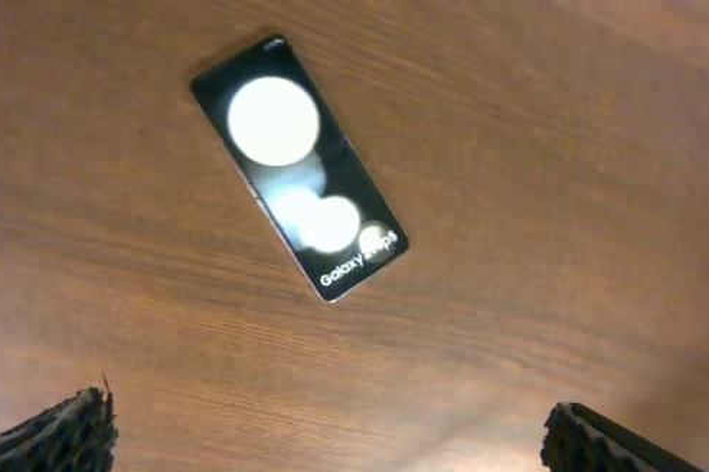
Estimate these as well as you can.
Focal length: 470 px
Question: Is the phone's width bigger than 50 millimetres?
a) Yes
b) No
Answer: a)

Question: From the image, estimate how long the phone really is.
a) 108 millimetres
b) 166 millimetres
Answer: b)

